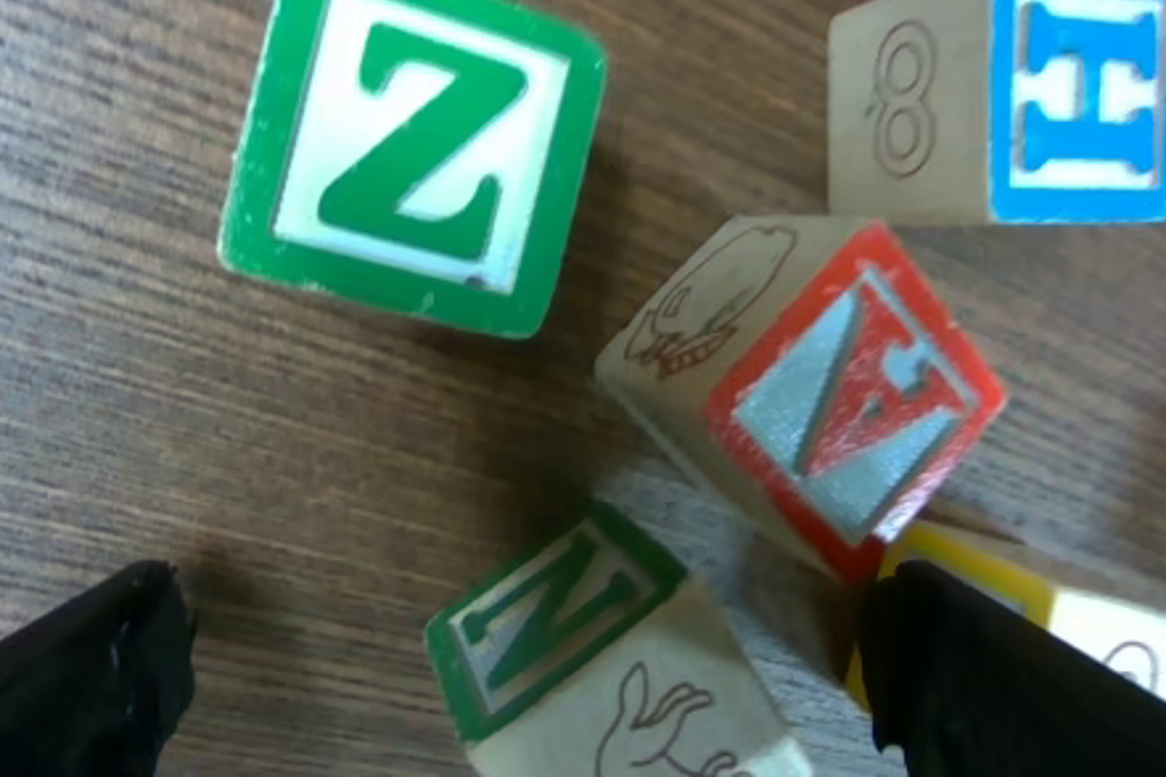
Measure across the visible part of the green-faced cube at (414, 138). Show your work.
True span: about 3.1 cm
Edge pixels: (253, 98), (581, 181)
Span in the image = sqrt((581 - 253)^2 + (181 - 98)^2) = 338 px
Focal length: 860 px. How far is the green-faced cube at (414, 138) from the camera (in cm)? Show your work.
Depth = focal length * true span / span in the image = 860 * 3.1 / 338 = 7.9 cm
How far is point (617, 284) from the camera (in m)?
0.115
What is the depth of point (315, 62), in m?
0.076
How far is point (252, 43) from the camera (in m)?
0.100
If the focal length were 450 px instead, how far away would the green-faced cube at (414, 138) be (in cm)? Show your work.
Depth = focal length * true span / span in the image = 450 * 3.1 / 338 = 4.1 cm
